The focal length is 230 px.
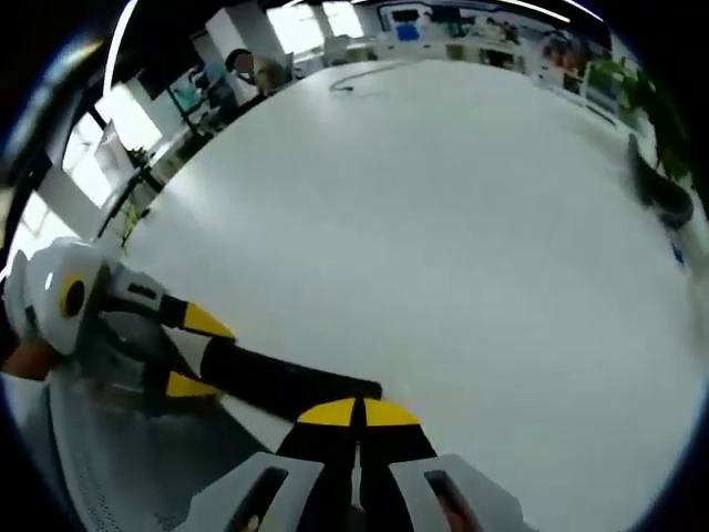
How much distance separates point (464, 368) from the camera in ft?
0.43

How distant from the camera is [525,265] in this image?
148mm

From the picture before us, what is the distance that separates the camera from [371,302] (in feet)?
0.55

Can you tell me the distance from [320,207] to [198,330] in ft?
0.54

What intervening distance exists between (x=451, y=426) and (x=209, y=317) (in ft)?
0.63

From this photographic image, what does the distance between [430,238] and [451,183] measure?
7.7 centimetres

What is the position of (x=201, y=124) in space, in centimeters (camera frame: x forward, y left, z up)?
(133.6, 134.5, 140.1)

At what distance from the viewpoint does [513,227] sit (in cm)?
16.5

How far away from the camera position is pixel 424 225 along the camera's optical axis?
18.8 cm

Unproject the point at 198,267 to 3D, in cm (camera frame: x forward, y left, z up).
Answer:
(24.2, 19.4, 2.3)

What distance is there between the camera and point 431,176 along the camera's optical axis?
214mm

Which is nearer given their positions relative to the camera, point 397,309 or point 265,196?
point 397,309

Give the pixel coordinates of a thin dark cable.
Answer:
(355,78)

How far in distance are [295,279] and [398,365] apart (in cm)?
11.0

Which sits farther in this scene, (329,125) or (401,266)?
(329,125)

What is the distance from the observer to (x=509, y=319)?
0.14 meters

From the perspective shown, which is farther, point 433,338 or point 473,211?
point 473,211

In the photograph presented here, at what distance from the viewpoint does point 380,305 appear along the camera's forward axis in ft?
0.54

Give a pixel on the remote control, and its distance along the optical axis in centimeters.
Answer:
(283, 382), 13.7 centimeters
